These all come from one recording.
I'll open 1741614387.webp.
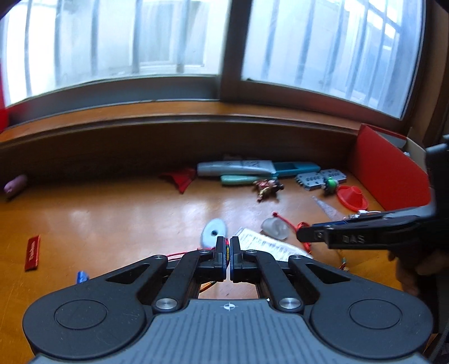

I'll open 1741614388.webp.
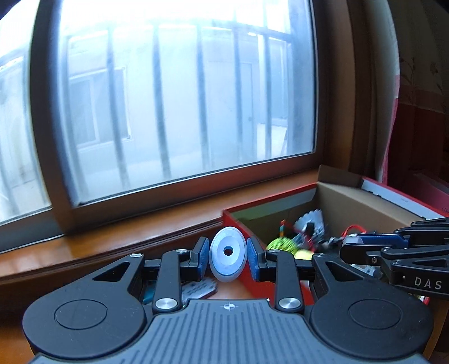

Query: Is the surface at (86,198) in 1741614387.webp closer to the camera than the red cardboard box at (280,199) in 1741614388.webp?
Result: yes
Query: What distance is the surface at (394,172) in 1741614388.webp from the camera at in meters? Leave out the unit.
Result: 0.572
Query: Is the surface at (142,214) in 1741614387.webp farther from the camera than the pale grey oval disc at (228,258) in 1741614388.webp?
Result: yes
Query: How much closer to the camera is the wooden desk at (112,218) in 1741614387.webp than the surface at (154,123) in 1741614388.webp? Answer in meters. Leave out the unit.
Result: 0.237
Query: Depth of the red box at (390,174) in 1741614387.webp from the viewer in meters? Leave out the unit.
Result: 0.333
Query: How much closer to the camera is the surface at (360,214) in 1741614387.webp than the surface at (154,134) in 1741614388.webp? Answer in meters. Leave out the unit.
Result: 0.179
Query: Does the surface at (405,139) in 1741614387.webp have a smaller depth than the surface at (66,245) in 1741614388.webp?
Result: no
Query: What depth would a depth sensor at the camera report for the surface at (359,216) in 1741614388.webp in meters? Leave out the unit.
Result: 0.364
